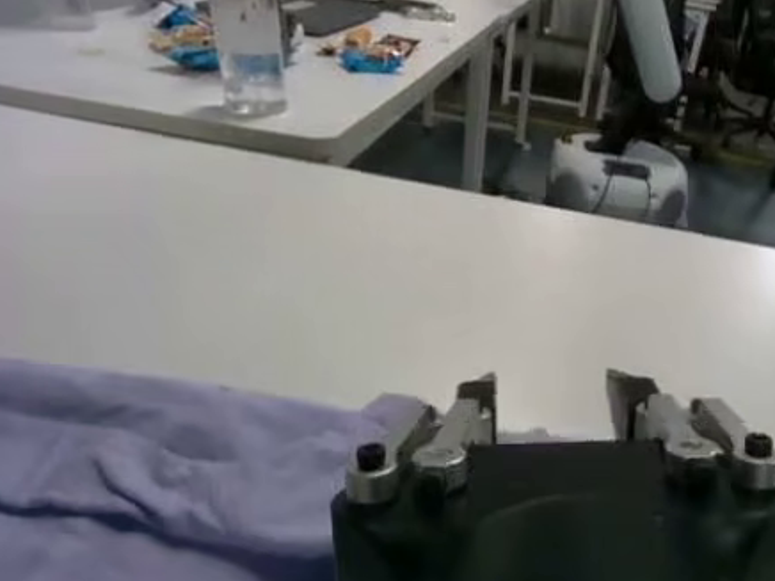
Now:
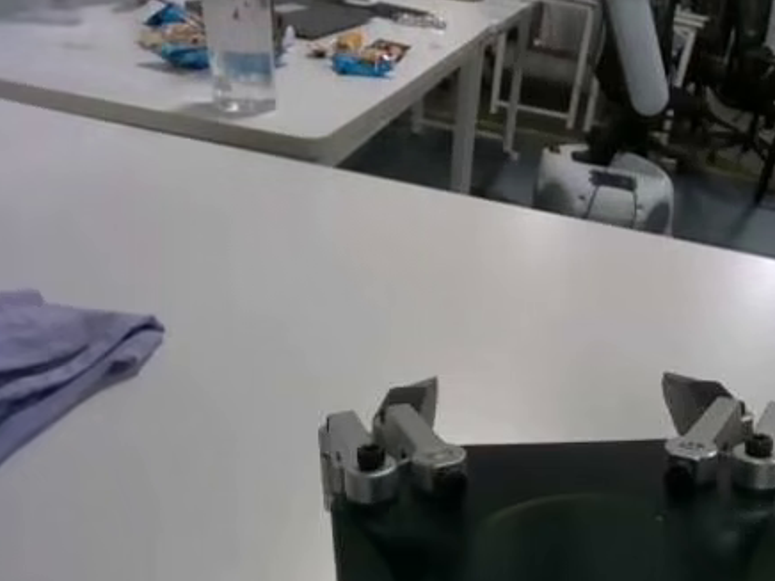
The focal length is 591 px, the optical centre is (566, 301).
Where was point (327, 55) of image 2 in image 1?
[337, 53]
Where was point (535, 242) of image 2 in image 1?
[548, 239]
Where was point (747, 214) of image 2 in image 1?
[763, 199]
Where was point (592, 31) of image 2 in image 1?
[603, 17]
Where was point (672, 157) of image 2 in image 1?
[686, 143]
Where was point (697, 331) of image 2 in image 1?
[713, 328]
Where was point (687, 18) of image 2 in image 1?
[698, 2]
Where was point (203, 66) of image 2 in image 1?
[213, 68]
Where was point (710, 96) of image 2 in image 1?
[723, 81]
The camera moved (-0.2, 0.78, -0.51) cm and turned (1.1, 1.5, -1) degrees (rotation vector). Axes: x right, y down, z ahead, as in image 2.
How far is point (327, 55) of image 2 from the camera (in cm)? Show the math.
In image 1: (337, 53)
Lens distortion: small
With the camera's turn undone = (337, 53) rotated by (-1.1, -1.5, 1) degrees = (325, 60)
Disparity in y = 60 − 55 = 5 px, too small to triangulate
Depth by eye ≈ 101.3 cm
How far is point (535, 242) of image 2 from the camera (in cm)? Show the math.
In image 1: (548, 239)
Lens distortion: small
With the camera's turn undone = (548, 239) rotated by (-1.1, -1.5, 1) degrees = (534, 250)
Disparity in y = 250 − 242 = 8 px, too small to triangulate
Depth by eye ≈ 54.9 cm
